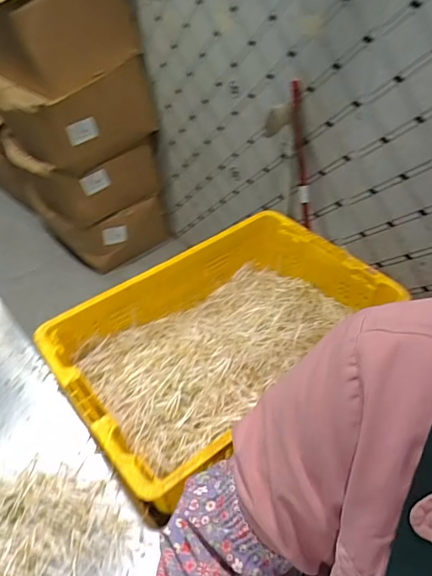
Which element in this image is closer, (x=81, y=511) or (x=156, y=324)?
(x=81, y=511)

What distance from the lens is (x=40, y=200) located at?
2176mm

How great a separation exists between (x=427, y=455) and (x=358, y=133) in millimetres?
1281

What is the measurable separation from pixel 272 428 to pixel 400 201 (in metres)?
1.199

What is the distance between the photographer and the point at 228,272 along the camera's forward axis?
1.079m

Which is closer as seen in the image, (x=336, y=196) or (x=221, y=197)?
(x=336, y=196)

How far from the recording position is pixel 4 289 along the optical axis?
7.301ft

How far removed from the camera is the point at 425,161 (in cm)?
120.6

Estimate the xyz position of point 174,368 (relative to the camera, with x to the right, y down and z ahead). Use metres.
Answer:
(-0.079, 0.153, 0.861)

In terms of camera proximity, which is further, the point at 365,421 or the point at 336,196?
the point at 336,196

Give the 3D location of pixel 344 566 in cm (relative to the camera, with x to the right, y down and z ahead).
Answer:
(7.0, 15.1, 24.5)

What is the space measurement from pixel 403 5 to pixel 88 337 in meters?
1.036

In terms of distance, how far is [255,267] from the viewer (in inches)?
44.06

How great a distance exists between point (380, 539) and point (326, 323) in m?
0.681

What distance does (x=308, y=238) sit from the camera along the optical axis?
97.3 centimetres

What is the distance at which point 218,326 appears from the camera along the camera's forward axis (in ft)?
3.016

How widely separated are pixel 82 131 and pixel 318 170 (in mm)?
942

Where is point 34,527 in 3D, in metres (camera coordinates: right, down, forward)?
(-0.256, 0.338, 0.640)

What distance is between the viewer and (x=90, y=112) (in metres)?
1.719

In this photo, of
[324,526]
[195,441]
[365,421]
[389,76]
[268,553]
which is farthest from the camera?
[389,76]

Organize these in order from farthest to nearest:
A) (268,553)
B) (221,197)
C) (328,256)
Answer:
(221,197)
(328,256)
(268,553)

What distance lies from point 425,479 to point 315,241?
2.552ft

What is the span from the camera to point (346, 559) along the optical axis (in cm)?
24.3
